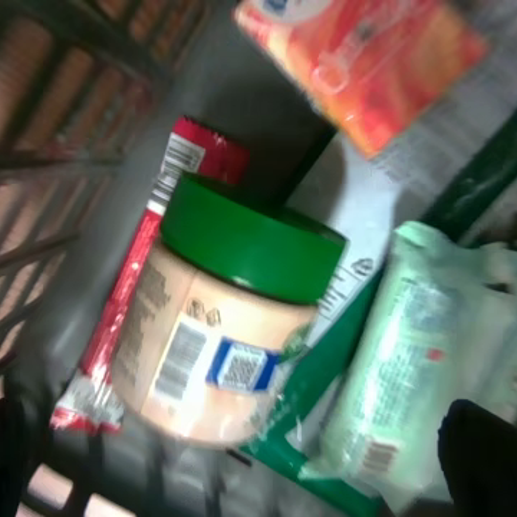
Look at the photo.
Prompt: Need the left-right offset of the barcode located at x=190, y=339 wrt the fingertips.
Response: Left by 12 mm

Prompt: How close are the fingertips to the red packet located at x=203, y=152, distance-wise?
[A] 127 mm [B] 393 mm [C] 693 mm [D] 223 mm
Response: A

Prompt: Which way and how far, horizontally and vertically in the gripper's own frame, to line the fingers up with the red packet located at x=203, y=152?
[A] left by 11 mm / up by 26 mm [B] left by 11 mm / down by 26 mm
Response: A

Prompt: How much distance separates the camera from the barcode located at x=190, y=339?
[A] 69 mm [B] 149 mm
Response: B

